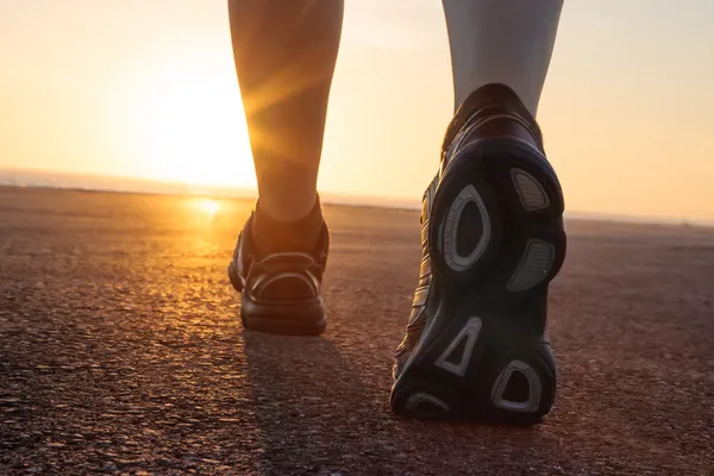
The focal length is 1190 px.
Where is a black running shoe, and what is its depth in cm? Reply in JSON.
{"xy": [486, 273], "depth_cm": 78.4}
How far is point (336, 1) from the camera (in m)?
1.124
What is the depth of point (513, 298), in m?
0.785
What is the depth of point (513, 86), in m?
0.854
